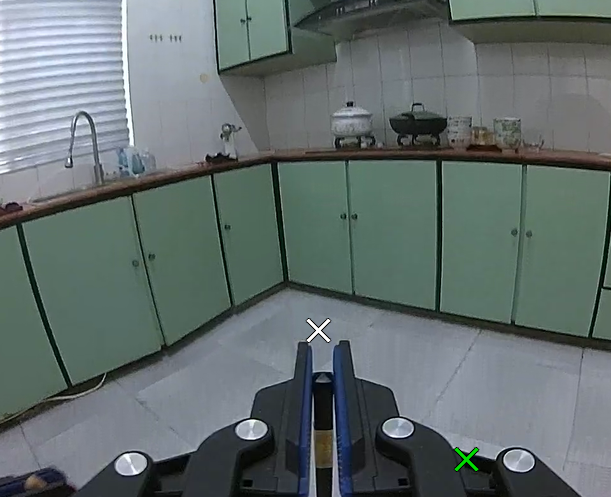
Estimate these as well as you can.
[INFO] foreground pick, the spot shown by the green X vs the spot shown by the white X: the spot shown by the green X
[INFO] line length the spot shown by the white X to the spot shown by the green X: 1.8 metres
